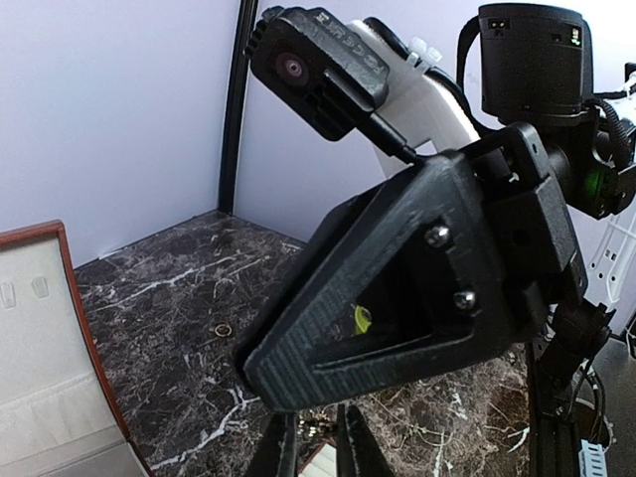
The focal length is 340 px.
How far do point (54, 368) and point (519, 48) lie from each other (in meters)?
0.33

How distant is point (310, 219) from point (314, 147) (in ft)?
0.53

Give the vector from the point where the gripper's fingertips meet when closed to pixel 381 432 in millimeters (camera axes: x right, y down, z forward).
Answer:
(74, 151, 226)

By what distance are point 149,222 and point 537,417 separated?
29.73 inches

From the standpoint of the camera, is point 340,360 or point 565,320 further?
point 565,320

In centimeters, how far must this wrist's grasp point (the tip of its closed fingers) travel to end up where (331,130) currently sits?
9.6

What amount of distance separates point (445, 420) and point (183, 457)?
28.7cm

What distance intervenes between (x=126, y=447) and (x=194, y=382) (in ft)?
0.46

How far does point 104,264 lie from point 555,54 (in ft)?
2.03

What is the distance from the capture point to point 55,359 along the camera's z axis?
18.3 cm

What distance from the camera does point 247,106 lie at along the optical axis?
75.9 centimetres

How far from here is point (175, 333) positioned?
408 millimetres

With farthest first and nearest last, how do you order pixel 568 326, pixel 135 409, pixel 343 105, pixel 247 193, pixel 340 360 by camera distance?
pixel 247 193
pixel 568 326
pixel 135 409
pixel 343 105
pixel 340 360

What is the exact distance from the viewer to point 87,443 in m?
0.19

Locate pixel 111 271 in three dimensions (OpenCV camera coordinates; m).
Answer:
(-0.325, 0.052, 0.496)

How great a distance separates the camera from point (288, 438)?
2.82 inches

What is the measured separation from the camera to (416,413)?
34.5 cm

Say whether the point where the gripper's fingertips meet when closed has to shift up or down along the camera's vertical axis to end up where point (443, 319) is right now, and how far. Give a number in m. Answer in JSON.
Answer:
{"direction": "up", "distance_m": 0.031}

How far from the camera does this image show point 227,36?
650 mm

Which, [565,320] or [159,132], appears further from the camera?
[159,132]

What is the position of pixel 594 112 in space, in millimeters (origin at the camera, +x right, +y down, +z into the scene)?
(145, -65, 122)

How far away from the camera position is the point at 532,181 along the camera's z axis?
0.275ft

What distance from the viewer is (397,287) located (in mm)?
102

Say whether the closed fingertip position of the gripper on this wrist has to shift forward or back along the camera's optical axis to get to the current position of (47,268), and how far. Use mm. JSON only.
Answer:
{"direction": "forward", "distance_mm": 83}

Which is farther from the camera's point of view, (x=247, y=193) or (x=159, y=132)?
(x=247, y=193)

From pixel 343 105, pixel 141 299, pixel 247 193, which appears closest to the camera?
pixel 343 105

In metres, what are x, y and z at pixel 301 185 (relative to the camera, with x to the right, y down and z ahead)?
(-0.018, -0.122, 0.759)
